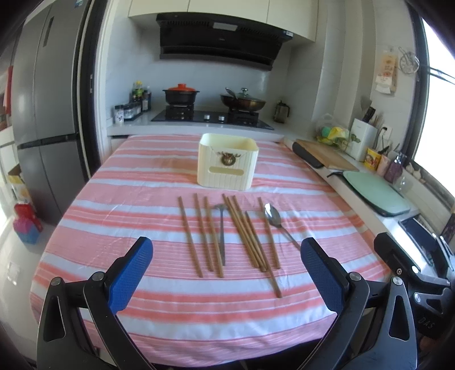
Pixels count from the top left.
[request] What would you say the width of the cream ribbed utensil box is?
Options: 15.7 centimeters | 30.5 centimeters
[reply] 15.7 centimeters
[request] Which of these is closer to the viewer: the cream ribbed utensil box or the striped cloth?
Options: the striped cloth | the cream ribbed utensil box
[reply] the striped cloth
